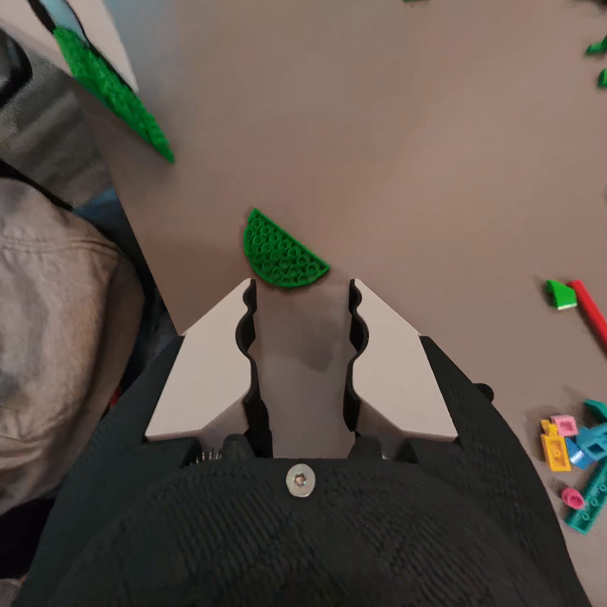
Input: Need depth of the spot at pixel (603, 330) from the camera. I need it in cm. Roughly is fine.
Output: 12 centimetres
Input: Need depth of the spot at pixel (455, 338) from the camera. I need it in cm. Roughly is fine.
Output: 14 centimetres
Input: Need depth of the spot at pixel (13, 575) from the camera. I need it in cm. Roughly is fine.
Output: 28 centimetres
